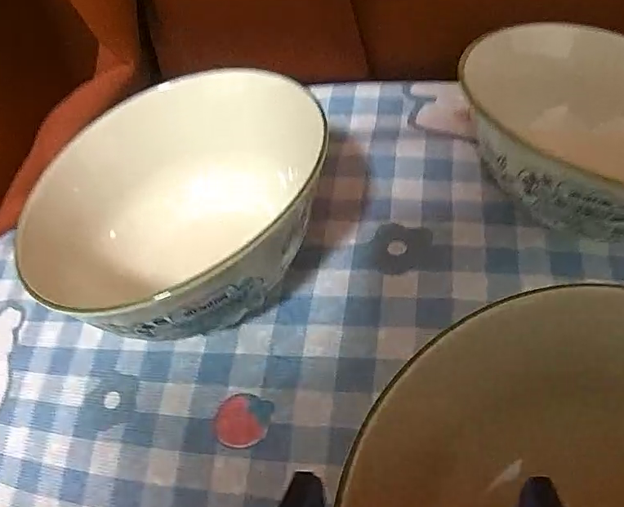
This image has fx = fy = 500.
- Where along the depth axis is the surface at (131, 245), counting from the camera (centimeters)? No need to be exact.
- In this image, the depth of the surface at (131, 245) is roughly 21 cm.
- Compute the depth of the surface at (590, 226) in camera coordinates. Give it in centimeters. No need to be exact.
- Relative to the camera, the surface at (590, 226) sits at a depth of 16 cm.
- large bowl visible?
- Yes
